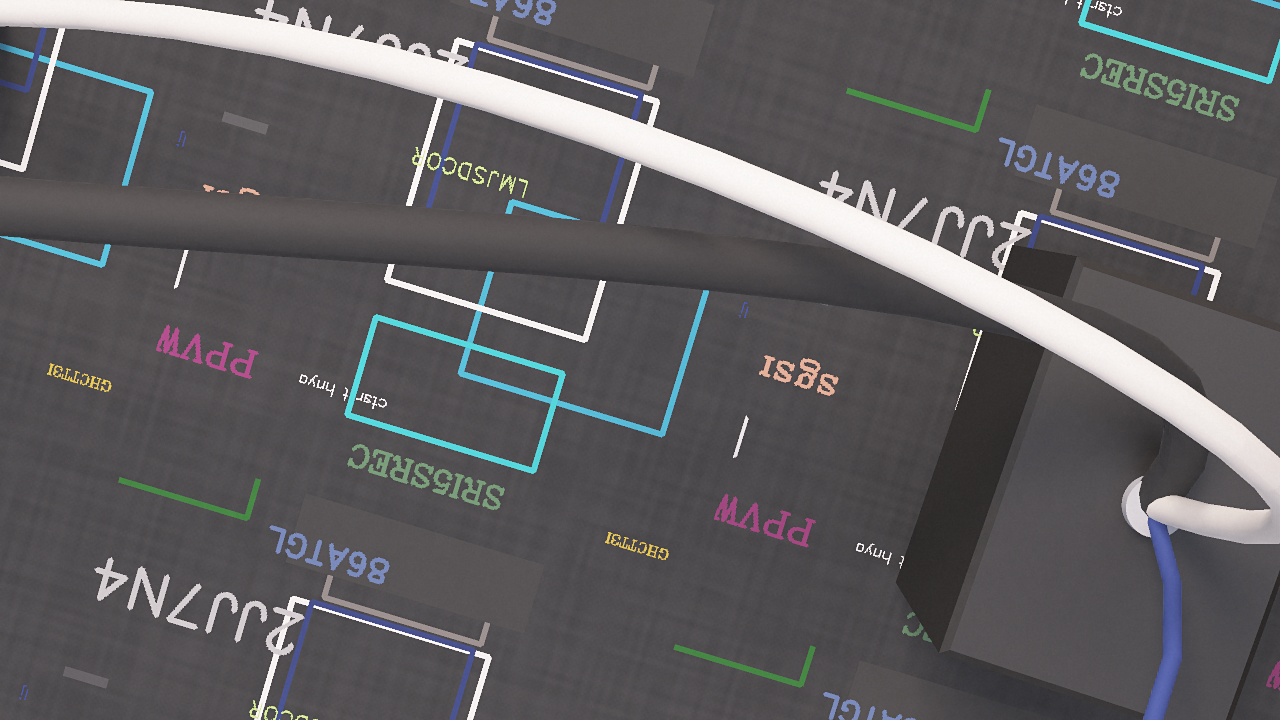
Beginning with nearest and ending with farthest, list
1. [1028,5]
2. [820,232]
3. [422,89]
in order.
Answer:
1. [820,232]
2. [422,89]
3. [1028,5]

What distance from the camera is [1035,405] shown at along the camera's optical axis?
544mm

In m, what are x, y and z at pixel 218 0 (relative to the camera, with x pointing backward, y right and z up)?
(-0.637, -0.124, 0.106)

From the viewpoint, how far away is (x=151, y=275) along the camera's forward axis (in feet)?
2.112

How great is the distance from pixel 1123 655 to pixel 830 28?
0.672 feet

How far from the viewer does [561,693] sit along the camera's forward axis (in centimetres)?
65.4

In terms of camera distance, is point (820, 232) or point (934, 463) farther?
point (934, 463)

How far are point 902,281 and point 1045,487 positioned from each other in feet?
0.408

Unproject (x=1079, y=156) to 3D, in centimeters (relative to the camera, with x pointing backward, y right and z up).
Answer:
(-64.0, 13.0, 6.0)

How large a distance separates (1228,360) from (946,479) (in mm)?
104

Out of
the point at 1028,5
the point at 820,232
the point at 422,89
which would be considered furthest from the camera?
the point at 1028,5

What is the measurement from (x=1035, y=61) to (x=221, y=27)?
266 mm

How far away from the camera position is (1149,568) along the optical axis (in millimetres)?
547

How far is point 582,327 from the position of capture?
2.114 feet

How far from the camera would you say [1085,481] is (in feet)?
1.789

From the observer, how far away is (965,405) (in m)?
0.629

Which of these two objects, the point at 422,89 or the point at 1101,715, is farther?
the point at 1101,715

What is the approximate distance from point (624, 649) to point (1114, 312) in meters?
0.193

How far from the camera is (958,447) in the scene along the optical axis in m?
0.618

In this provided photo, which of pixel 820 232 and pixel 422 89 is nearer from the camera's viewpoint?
pixel 820 232

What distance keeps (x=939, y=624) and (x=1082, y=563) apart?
0.135 feet

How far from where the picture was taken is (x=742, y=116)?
63.9 centimetres

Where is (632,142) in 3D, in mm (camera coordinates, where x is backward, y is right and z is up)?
(-418, -1, 42)
